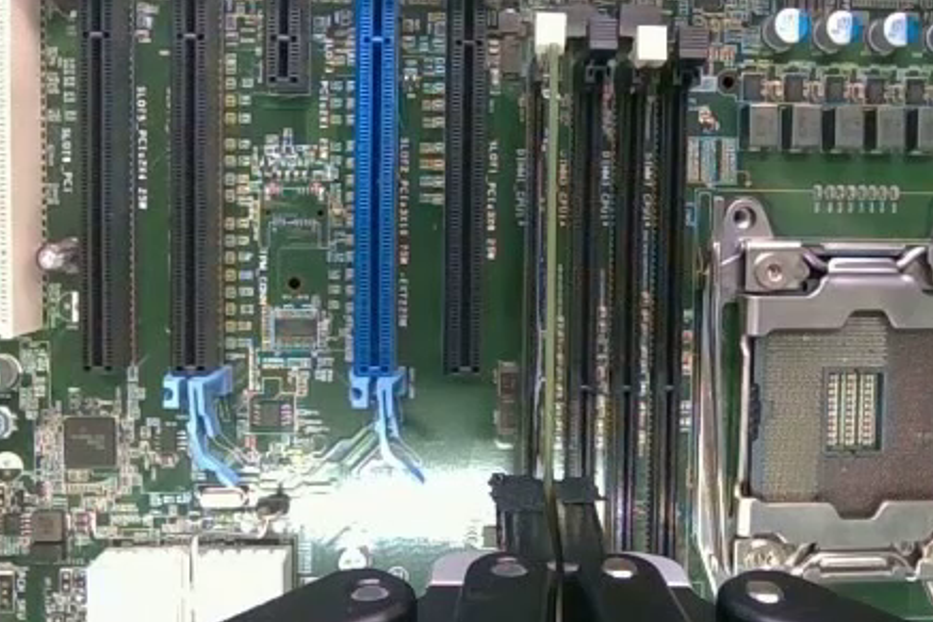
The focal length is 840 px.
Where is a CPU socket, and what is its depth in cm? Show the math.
Location: (870, 465)
Endpoints: (856, 580), (866, 243)
Size in pixels = √((866 - 856)² + (580 - 243)²) = 337 px
Actual size ≈ 8.3 cm
Distance from the camera = focal length · actual size / size in pixels = 840 · 8.3 / 337 = 20.7 cm
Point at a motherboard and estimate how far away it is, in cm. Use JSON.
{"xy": [365, 165], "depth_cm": 19.4}
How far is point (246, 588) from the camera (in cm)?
19.3
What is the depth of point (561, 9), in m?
0.20
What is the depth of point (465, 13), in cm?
19.4
